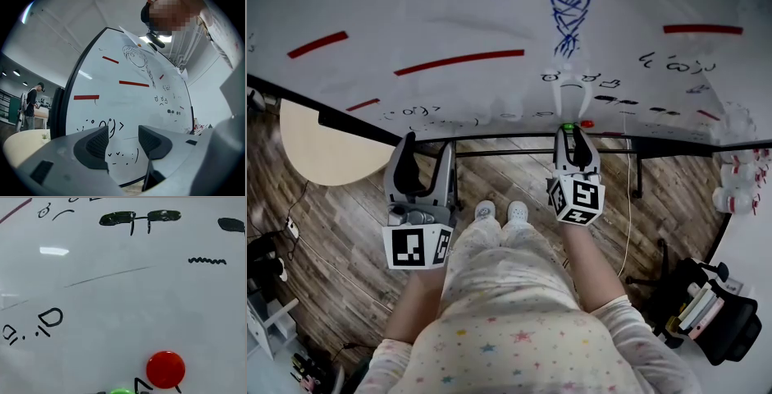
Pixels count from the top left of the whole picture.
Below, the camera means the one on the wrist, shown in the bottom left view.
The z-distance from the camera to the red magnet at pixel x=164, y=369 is 87 mm.
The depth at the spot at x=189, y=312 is 99 mm.
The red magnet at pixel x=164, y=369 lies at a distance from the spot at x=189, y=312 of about 48 mm.
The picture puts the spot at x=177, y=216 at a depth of 124 mm.
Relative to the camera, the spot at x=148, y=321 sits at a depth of 103 mm.
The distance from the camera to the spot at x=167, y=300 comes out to 105 mm.
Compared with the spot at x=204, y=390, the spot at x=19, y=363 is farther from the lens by 35 mm.
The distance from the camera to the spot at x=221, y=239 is 111 mm.
